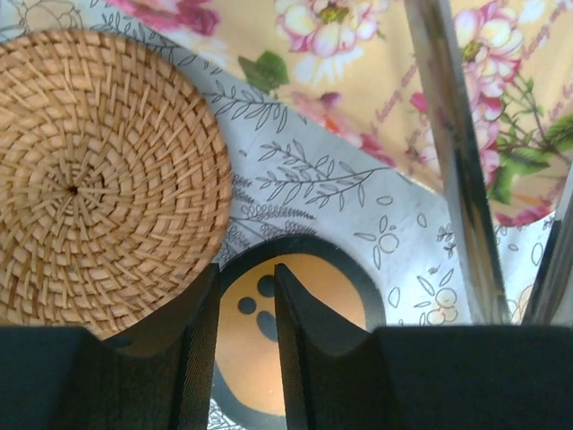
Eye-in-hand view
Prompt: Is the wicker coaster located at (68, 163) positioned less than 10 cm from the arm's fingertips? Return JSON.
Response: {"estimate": true}

